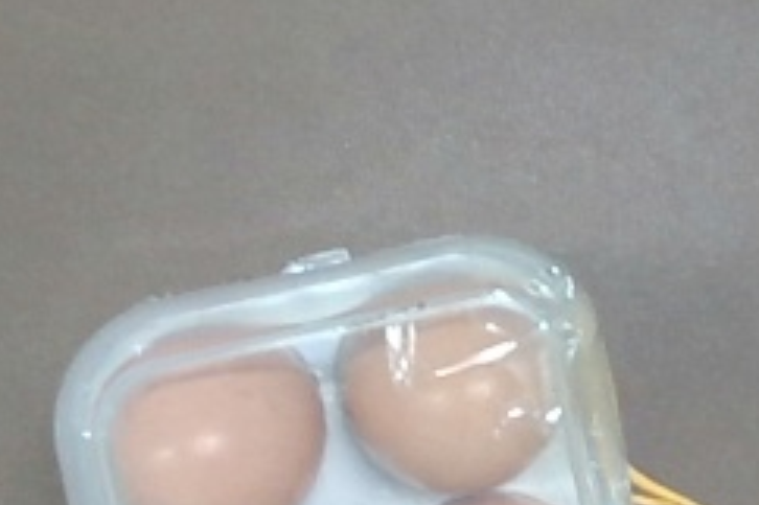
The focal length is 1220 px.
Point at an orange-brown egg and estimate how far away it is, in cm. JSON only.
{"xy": [224, 440], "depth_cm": 22.4}
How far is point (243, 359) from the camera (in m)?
0.23
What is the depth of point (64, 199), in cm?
27.1
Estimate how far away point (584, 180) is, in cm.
28.0
